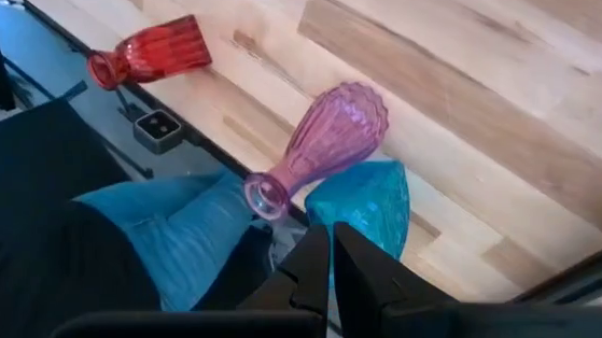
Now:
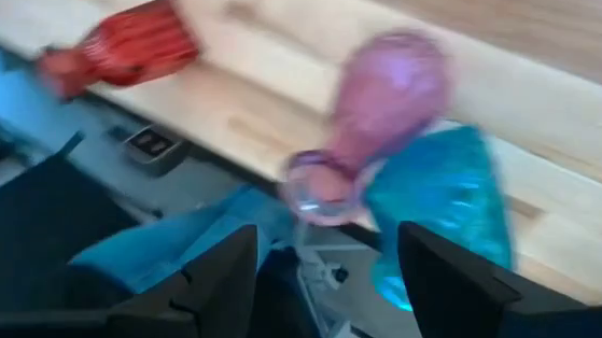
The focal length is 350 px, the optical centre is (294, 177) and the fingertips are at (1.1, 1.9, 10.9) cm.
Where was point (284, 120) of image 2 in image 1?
[266, 126]
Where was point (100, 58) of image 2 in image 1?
[133, 62]
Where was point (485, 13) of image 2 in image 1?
[413, 86]
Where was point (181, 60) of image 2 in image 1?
[192, 67]
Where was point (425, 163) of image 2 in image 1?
[356, 184]
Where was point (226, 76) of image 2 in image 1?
[226, 85]
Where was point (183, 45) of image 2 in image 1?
[196, 57]
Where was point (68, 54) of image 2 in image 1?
[108, 55]
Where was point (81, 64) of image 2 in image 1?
[117, 64]
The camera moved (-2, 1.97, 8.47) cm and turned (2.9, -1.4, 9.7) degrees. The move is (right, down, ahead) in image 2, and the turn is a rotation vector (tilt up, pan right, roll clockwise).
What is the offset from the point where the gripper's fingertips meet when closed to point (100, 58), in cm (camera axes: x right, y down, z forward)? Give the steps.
Match in image 1: (133, 62)
Lens distortion: small
Without the rotation = (133, 62) rotated by (-2.9, 1.4, -9.7) degrees = (130, 110)
Parallax in y = 110 - 58 = 52 px
Pixels from centre = 110 - 177 = -67 px
Depth = (focal length * move down - pixels from centre * move ahead) / parallax = (350 * 1.97 - (-67) * 8.47) / 52 = (689.5 - (-567.49)) / 52 = 1256.99 / 52 = 24.2 cm
Right of the camera ~ -13.6 cm
Down from the camera ~ -8.3 cm
Offset = (right, down, depth) - fingertips = (-13.6, -8.3, 24.2) - (1.1, 1.9, 10.9) = (-14.7, -10.2, 13.3) cm
Would closing now pinch that exact spot? no
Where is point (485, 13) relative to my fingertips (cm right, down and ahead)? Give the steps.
Match in image 1: (413, 86)
Lens distortion: small
Without the rotation = (413, 86) rotated by (-2.9, 1.4, -9.7) degrees = (405, 85)
Parallax in x = 405 - 485 = -80 px
Pixels from centre = 405 - 294 = 111 px
Depth = (focal length * move right - pixels from centre * move ahead) / parallax = (350 * (-2) - 111 * 8.47) / (-80) = (-700 - 940.17) / (-80) = -1640.17 / (-80) = 20.5 cm
Right of the camera = (x - centre x) * depth / focal length = (485 - 294) * 20.5 / 350 = 11.2 cm
Down from the camera = (y - centre y) * depth / focal length = (13 - 177) * 20.5 / 350 = -9.6 cm
Offset = (right, down, depth) - fingertips = (11.2, -9.6, 20.5) - (1.1, 1.9, 10.9) = (10.1, -11.5, 9.6) cm
Would closing now pinch that exact spot? no
